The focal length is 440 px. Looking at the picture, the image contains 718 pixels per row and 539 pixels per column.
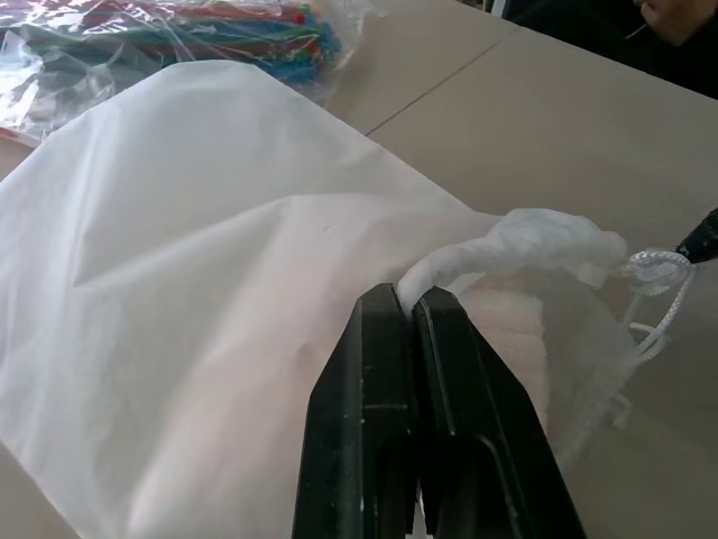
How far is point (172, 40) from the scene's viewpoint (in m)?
0.321

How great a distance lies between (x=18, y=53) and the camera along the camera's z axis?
286 mm

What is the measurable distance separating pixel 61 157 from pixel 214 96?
7.1 cm

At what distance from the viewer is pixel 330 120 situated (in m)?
0.213

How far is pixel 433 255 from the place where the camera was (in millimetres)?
93

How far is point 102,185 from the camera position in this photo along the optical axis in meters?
0.169

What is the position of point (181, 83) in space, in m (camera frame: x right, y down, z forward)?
(-0.084, -0.090, 0.209)

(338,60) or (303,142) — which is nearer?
(303,142)

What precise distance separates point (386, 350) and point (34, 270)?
148 mm

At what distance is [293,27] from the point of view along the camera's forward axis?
1.199ft

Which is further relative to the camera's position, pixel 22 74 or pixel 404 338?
pixel 22 74

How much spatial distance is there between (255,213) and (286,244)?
0.94 inches

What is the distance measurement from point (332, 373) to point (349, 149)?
5.84 inches

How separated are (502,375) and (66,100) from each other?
0.322 m

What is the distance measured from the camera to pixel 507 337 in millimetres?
115

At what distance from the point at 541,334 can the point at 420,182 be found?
90mm

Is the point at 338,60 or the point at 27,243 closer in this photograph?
the point at 27,243

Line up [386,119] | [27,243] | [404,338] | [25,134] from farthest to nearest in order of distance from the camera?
1. [386,119]
2. [25,134]
3. [27,243]
4. [404,338]

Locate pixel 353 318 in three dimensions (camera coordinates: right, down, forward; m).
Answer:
(-0.001, 0.008, 0.078)

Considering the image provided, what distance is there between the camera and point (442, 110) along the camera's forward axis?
386 mm

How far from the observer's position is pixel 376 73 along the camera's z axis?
1.358ft

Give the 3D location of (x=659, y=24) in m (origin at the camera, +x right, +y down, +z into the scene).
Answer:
(0.571, -0.471, 0.827)

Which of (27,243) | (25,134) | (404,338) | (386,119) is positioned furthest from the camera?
(386,119)
